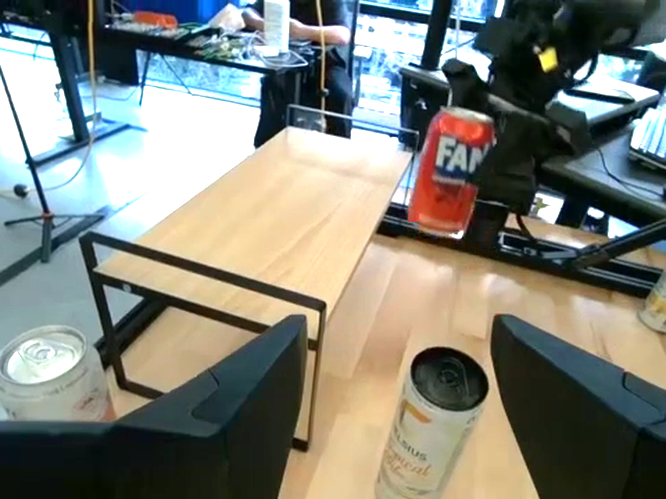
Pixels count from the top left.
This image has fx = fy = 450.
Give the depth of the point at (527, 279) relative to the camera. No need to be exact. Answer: roughly 67 cm
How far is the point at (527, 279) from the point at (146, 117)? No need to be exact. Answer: roughly 329 cm
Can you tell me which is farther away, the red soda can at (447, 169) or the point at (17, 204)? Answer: the point at (17, 204)
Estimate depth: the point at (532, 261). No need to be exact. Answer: roughly 68 cm
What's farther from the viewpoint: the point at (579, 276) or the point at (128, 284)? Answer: the point at (579, 276)
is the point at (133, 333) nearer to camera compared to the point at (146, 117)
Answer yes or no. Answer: yes
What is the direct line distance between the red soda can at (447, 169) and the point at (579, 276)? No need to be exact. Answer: roughly 38 cm
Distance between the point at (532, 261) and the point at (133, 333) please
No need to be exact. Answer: roughly 57 cm
